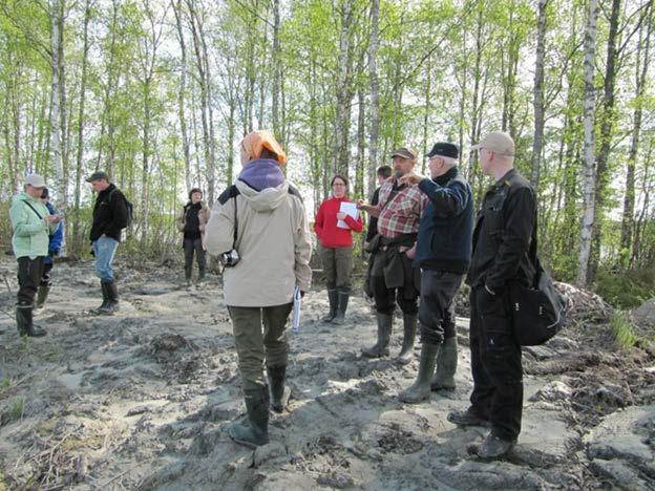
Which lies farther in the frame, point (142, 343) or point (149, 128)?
point (149, 128)

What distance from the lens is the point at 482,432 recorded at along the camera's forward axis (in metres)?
3.29

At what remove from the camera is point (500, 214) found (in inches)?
113

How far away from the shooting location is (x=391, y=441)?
125 inches

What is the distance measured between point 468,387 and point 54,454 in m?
3.56

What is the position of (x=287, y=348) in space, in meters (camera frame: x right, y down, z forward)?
(-0.32, 0.82, 3.43)

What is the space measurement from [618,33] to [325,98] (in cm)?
983

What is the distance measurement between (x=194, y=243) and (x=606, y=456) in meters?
8.51

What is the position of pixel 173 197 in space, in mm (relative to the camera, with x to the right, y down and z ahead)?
(-10198, -3167, 28516)

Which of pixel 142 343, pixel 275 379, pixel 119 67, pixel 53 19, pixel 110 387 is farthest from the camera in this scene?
pixel 119 67

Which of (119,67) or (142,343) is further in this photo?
(119,67)

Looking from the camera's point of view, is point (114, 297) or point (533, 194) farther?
point (114, 297)

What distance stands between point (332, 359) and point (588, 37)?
30.6 ft

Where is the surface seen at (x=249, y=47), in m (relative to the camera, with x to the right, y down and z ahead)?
(-3.15, -7.98, 17.34)

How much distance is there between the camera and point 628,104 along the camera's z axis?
12367 mm

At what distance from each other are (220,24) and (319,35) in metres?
9.07

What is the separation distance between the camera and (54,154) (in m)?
13.1

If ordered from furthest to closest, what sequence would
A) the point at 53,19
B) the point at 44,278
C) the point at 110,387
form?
1. the point at 53,19
2. the point at 44,278
3. the point at 110,387

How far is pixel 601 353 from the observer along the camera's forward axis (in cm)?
545

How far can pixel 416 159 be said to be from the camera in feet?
14.0

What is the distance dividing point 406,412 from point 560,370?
231cm

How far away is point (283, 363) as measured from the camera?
342 cm

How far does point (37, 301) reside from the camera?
24.1 feet
